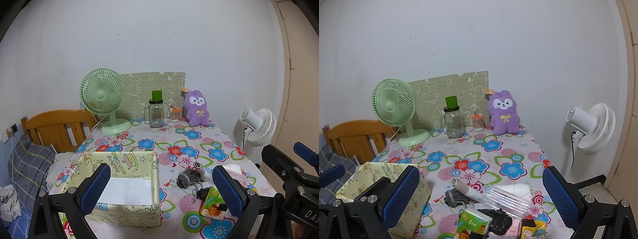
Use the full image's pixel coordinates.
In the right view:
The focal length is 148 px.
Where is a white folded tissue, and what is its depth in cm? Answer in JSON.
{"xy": [518, 188], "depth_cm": 31.0}
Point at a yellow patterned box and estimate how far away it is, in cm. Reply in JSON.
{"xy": [370, 176], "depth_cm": 32.7}
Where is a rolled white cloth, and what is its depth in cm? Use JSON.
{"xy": [465, 188], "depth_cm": 28.4}
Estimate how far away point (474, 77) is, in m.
0.724
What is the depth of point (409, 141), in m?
0.654
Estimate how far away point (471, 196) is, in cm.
29.2
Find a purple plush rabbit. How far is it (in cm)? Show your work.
Location: (505, 113)
Endpoints: (489, 115), (516, 110)
Span in pixels = sqrt((516 - 489)^2 + (115 - 110)^2) = 27 px
True span: about 12.8 cm
Depth = focal length * true span / span in pixels = 148 * 12.8 / 27 = 70.2 cm
